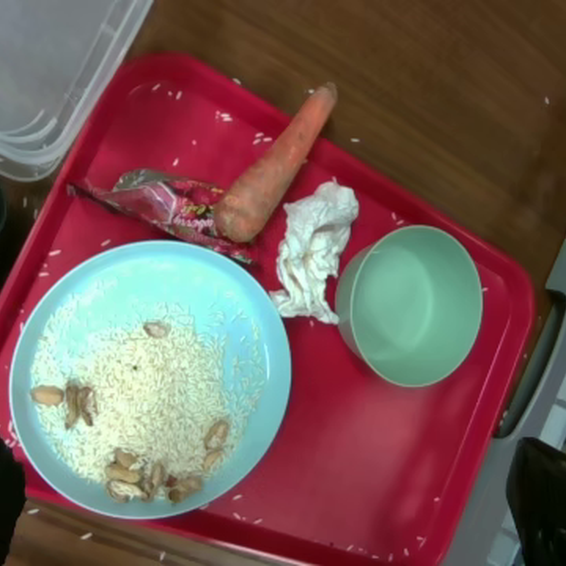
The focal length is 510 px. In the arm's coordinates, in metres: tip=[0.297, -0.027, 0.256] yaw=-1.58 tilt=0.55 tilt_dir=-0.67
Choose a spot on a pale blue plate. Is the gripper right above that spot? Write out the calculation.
Pale blue plate: pixel (147, 274)
Spot straight below the gripper: (124, 325)
Gap right in the picture ~ 0.014 m
Gap up in the picture ~ 0.033 m
Picture right, in the arm's axes = (cos(yaw), sin(yaw)) = (cos(-1.58), sin(-1.58)) = (-0.009, -1.000)
Picture up, in the arm's axes = (-sin(yaw), cos(yaw)) = (1.000, -0.009)
Move = gap right * picture right + gap up * picture up = 0.014 * (-0.009, -1.000) + 0.033 * (1.000, -0.009) = (0.033, -0.014) m
Target = tip + move = (0.297, -0.027) + (0.033, -0.014) = (0.330, -0.041) m
Distance to move = sqrt(0.033**2 + (-0.014)**2) = 0.036 m
Lined up (within 0.02 m)? 0.036 >= 0.02, so no
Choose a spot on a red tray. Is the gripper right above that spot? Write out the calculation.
Red tray: pixel (356, 486)
Spot straight below the gripper: (124, 325)
Gap right in the picture ~ 0.183 m
Gap up in the picture ~ -0.139 m
Picture right, in the arm's axes = (cos(yaw), sin(yaw)) = (cos(-1.58), sin(-1.58)) = (-0.009, -1.000)
Picture up, in the arm's axes = (-sin(yaw), cos(yaw)) = (1.000, -0.009)
Move = gap right * picture right + gap up * picture up = 0.183 * (-0.009, -1.000) + (-0.139) * (1.000, -0.009) = (-0.141, -0.182) m
Target = tip + move = (0.297, -0.027) + (-0.141, -0.182) = (0.156, -0.209) m
Distance to move = sqrt((-0.141)**2 + (-0.182)**2) = 0.230 m
Lined up (within 0.02 m)? 0.230 >= 0.02, so no
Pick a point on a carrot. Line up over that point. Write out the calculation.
Carrot: pixel (252, 198)
Spot straight below the gripper: (124, 325)
Gap right in the picture ~ 0.078 m
Gap up in the picture ~ 0.084 m
Picture right, in the arm's axes = (cos(yaw), sin(yaw)) = (cos(-1.58), sin(-1.58)) = (-0.009, -1.000)
Picture up, in the arm's axes = (-sin(yaw), cos(yaw)) = (1.000, -0.009)
Move = gap right * picture right + gap up * picture up = 0.078 * (-0.009, -1.000) + 0.084 * (1.000, -0.009) = (0.083, -0.079) m
Target = tip + move = (0.297, -0.027) + (0.083, -0.079) = (0.380, -0.106) m
Distance to move = sqrt(0.083**2 + (-0.079)**2) = 0.115 m
Lined up before moving (within 0.02 m)? 0.115 >= 0.02, so no
